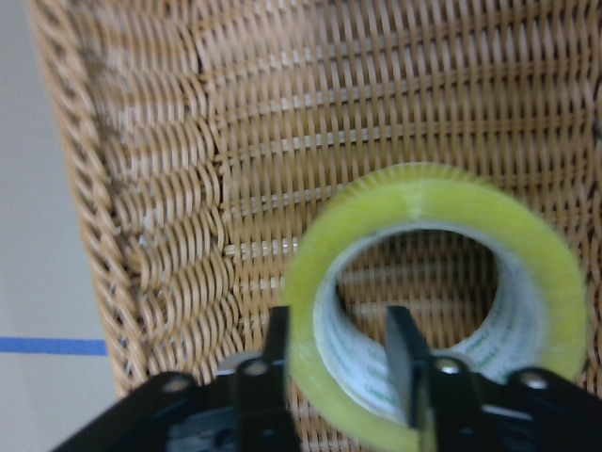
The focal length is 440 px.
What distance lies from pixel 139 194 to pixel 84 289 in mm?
115

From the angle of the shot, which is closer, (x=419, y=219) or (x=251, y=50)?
(x=419, y=219)

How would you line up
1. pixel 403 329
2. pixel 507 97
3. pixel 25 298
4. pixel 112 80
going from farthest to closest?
pixel 25 298 > pixel 507 97 > pixel 112 80 > pixel 403 329

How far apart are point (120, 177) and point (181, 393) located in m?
0.106

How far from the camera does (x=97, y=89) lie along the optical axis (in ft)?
0.555

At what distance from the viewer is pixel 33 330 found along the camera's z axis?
27.2 centimetres

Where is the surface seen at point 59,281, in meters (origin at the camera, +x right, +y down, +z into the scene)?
(-0.150, 0.034, 0.265)

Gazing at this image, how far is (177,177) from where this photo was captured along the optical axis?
0.205 meters

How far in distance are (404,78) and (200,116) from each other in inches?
4.08

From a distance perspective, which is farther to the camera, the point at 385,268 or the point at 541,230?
the point at 385,268

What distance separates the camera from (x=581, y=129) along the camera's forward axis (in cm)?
20.5

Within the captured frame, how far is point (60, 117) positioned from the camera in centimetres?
16.4

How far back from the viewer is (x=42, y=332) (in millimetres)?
272

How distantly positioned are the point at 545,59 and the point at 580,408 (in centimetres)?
16.7

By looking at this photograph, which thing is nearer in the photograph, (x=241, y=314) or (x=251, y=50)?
(x=251, y=50)

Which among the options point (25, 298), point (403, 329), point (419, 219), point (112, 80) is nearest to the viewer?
point (403, 329)

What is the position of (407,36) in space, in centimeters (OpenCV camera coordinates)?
(4.9, -9.0, 20.7)

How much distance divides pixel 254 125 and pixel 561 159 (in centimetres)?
15.1

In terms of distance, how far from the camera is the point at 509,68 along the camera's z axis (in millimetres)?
203

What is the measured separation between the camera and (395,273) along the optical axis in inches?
8.88

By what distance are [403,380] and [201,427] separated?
0.194 ft

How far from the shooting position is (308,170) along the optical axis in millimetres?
224

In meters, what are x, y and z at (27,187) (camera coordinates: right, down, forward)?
(-0.165, -0.022, 0.258)
